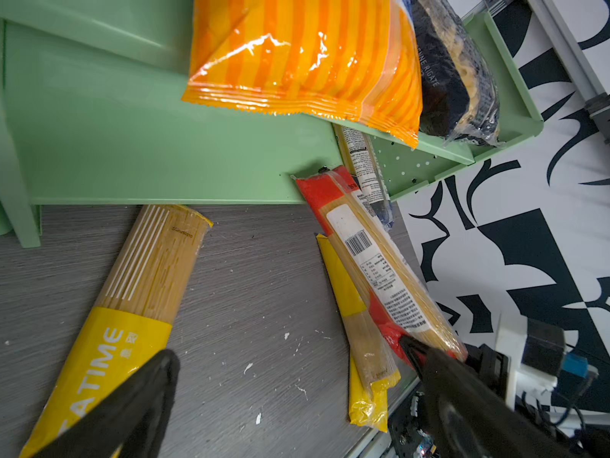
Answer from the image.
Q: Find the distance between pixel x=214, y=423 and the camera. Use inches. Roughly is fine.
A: 12 inches
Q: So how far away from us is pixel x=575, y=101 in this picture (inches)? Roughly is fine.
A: 22 inches
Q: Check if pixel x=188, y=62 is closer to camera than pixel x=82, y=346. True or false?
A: True
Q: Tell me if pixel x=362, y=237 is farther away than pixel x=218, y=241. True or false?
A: False
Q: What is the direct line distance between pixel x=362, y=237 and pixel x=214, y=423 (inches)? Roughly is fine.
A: 11 inches
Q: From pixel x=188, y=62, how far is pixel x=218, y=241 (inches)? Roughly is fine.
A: 12 inches
